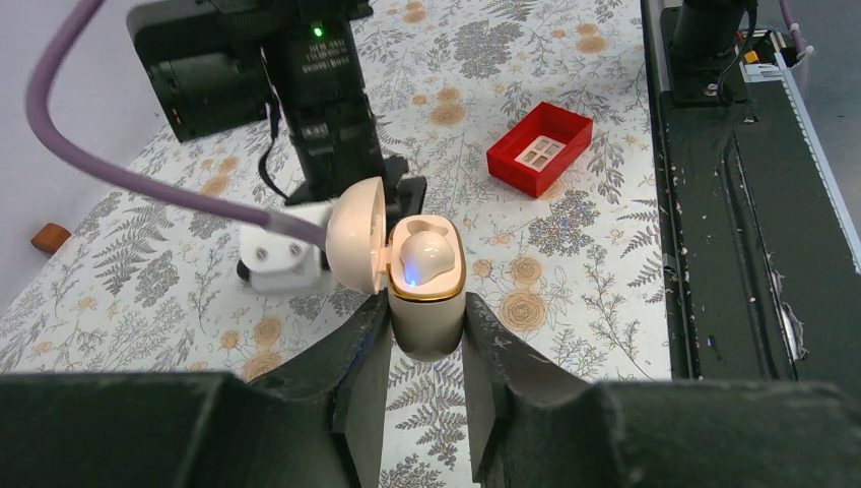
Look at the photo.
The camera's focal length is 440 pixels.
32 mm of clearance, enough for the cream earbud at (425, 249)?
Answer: Yes.
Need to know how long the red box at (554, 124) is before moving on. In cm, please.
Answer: Approximately 10.6 cm.
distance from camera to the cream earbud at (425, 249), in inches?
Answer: Approximately 4.6 in.
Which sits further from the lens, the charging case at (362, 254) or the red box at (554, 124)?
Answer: The red box.
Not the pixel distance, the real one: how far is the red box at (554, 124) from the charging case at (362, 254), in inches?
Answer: Approximately 16.7 in.
